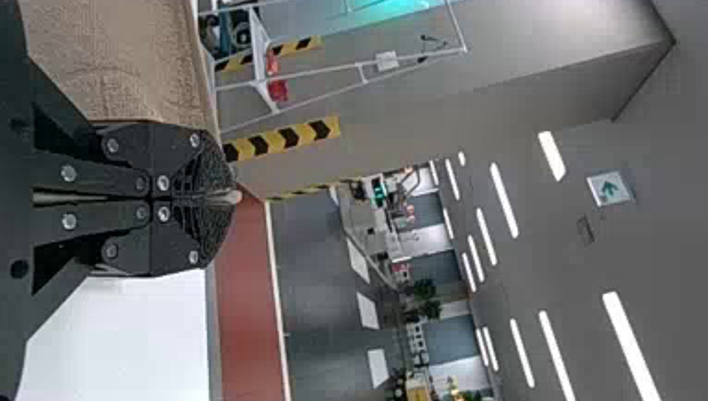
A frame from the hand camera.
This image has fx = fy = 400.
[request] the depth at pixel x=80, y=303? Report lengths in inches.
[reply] around 12.1 in
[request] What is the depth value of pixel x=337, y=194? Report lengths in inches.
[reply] around 274.8 in
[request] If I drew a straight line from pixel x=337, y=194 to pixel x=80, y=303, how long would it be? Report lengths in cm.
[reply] around 667.6 cm
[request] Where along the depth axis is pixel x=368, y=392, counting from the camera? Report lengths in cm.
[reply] around 555.8 cm
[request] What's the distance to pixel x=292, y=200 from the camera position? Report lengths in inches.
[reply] around 164.9 in
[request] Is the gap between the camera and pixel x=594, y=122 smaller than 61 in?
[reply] no
